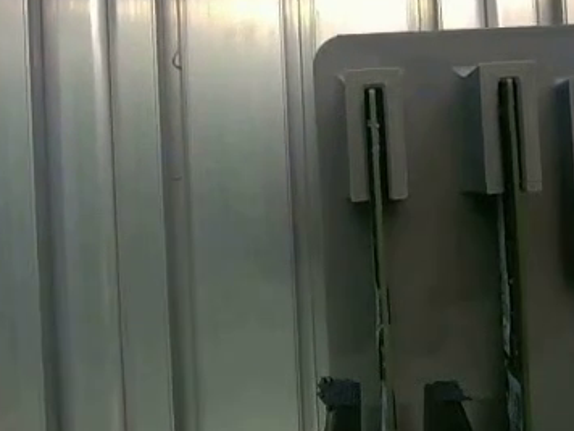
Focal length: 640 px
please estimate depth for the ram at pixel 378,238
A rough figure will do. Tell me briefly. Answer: It's 17 cm away.
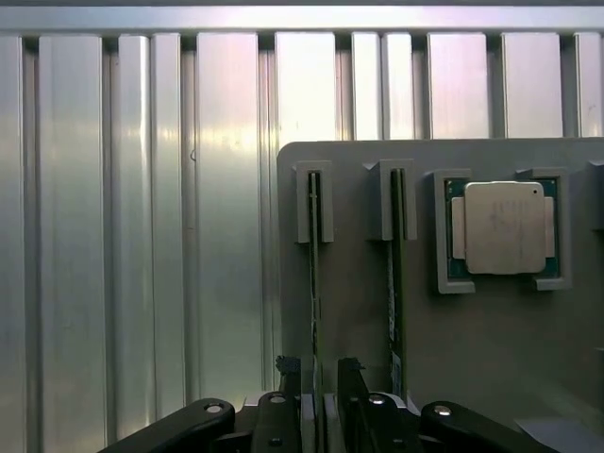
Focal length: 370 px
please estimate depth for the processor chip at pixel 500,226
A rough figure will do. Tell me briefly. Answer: It's 17 cm away.
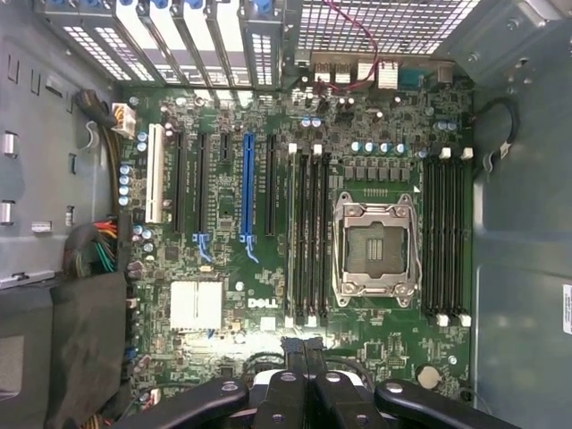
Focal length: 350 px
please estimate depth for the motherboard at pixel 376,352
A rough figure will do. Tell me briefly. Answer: It's 32 cm away.
